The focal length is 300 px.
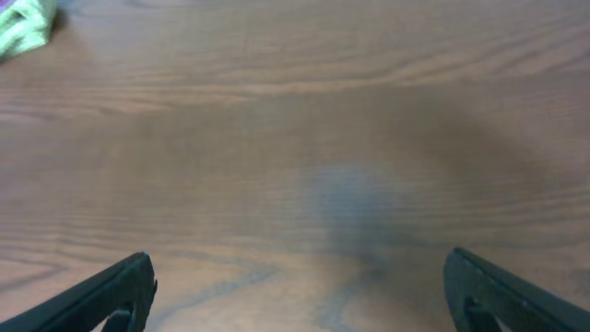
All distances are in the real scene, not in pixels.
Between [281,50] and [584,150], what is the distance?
30.5 cm

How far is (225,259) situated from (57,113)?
0.314m

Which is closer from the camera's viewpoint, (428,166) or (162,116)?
(428,166)

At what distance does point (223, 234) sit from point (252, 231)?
0.083 feet

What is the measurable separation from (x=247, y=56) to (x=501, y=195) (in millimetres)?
302

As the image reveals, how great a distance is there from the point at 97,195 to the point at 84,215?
0.070 ft

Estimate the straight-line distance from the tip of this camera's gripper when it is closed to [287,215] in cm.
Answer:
16.0

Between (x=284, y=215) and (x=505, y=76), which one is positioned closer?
(x=284, y=215)

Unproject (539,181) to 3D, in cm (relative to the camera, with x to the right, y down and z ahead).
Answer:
(19.4, 1.3, 23.2)

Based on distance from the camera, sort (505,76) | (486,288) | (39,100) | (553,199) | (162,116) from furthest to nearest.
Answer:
(39,100)
(162,116)
(505,76)
(553,199)
(486,288)

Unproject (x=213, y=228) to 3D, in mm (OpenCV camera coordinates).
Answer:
(-69, 55, 261)

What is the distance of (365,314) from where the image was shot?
20.8 cm

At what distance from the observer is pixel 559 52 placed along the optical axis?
11.38 inches

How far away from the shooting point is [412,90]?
0.976 feet

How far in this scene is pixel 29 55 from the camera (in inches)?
18.16

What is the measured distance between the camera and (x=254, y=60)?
1.185ft

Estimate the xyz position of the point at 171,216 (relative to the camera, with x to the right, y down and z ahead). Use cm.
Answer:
(-11.2, 4.7, 27.5)

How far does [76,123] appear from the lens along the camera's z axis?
363 mm

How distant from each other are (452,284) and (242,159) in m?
0.229

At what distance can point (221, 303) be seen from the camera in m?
0.229

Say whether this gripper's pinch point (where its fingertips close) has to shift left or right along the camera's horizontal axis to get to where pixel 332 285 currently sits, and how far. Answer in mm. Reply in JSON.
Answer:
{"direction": "right", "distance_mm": 30}

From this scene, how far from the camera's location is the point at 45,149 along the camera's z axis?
0.349 meters

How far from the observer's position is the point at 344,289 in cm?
21.9

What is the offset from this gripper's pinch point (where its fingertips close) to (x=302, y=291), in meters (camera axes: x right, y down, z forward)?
(0.008, 0.060, 0.128)

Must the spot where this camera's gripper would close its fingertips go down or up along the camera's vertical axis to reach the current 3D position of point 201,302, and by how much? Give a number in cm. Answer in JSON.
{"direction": "down", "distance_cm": 7.2}

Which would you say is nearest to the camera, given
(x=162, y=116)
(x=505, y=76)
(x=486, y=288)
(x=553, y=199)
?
(x=486, y=288)

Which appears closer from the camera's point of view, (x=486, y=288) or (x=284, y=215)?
(x=486, y=288)
